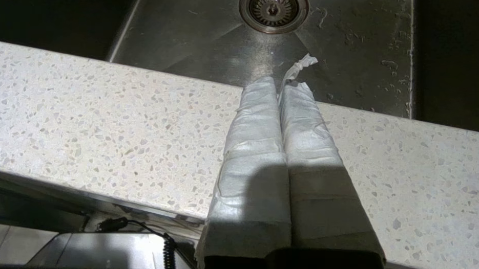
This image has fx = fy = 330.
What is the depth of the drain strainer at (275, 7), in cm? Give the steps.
True size ≈ 11.4 cm
Edge pixels: (239, 7), (307, 7)
Size in the image = 307 - 239 = 68 px
Distance = focal length · true size / size in the image = 330 · 11.4 / 68 = 55.3 cm
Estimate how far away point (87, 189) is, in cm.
21.5
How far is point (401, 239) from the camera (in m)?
0.194
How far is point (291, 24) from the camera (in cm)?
54.1
